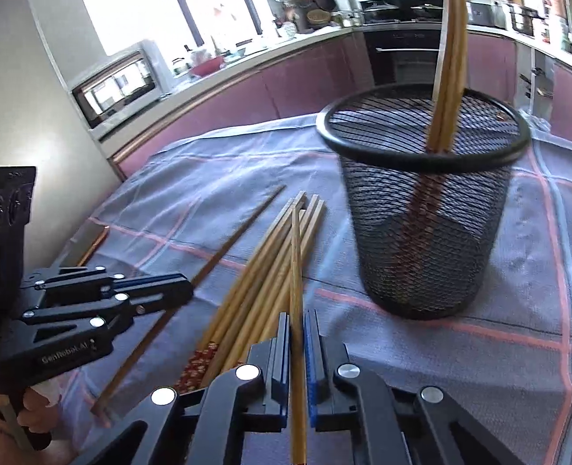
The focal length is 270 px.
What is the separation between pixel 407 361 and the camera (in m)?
0.109

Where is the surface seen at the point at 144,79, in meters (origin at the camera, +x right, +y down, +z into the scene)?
(-0.476, -0.524, 0.710)

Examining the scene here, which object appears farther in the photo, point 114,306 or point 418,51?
point 418,51

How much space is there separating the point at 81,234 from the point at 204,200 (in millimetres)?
256

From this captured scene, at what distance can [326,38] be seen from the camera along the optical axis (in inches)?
56.23

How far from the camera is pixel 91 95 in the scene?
0.603 meters

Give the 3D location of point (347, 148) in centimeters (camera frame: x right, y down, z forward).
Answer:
(1.9, -2.7, 8.2)

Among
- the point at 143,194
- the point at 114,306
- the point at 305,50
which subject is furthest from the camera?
the point at 305,50

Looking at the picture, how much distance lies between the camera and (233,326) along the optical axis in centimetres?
15.1

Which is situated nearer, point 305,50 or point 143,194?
point 143,194

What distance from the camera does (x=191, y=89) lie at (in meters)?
0.724

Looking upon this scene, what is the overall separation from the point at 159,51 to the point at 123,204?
74.8 cm

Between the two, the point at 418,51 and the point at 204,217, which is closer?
the point at 204,217

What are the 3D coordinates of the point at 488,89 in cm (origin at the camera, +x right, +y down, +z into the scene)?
(155.2, -116.2, 143.7)

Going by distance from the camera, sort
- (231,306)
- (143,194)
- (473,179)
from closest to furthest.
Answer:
(473,179)
(231,306)
(143,194)

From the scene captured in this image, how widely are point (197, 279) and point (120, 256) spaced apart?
0.134 metres

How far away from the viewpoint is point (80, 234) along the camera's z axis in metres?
0.351

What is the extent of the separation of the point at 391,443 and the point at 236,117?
3.297 feet

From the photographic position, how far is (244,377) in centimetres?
7.2

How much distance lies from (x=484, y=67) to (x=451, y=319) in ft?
7.452

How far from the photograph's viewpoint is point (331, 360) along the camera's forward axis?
0.083 m

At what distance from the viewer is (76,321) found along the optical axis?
9.7cm

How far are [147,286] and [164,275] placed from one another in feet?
0.072
